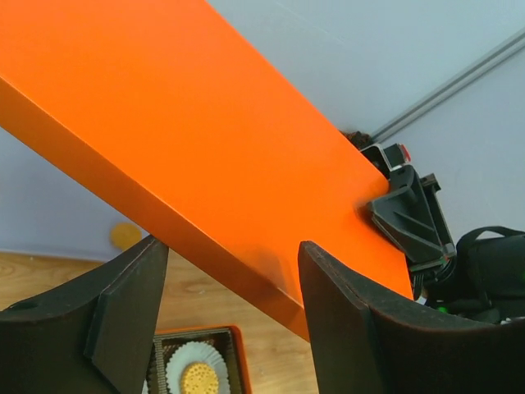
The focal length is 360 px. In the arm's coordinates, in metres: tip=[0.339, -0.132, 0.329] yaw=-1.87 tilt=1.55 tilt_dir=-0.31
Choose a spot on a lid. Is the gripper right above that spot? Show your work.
Lid: at (191, 148)
Spot straight below the gripper: (231, 244)
Error right in the image ≈ -0.028 m
Error up in the image ≈ 0.035 m
Image right, in the arm's axes = (cos(yaw), sin(yaw)) = (cos(-1.87), sin(-1.87)) = (-0.295, -0.956)
Image up, in the arm's axes = (-sin(yaw), cos(yaw)) = (0.956, -0.295)
Move = error right · image right + error up · image up = -0.028 · (-0.295, -0.956) + 0.035 · (0.956, -0.295) = (0.042, 0.016) m
Target = tip + move = (0.339, -0.132) + (0.042, 0.016) = (0.381, -0.116) m
Distance to move = √(0.042² + 0.016²) = 0.045 m
Lined up (within 0.02 m)? 0.045 ≥ 0.02, so no
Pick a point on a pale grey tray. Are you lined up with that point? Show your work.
Pale grey tray: at (27, 205)
Spot straight below the gripper: (231, 244)
Error right in the image ≈ -0.094 m
Error up in the image ≈ 0.170 m
Image right, in the arm's axes = (cos(yaw), sin(yaw)) = (cos(-1.87), sin(-1.87)) = (-0.295, -0.956)
Image up, in the arm's axes = (-sin(yaw), cos(yaw)) = (0.956, -0.295)
Move = error right · image right + error up · image up = -0.094 · (-0.295, -0.956) + 0.170 · (0.956, -0.295) = (0.190, 0.040) m
Target = tip + move = (0.339, -0.132) + (0.190, 0.040) = (0.529, -0.092) m
Distance to move = √(0.190² + 0.040²) = 0.194 m
Lined up (within 0.02 m)? 0.194 ≥ 0.02, so no
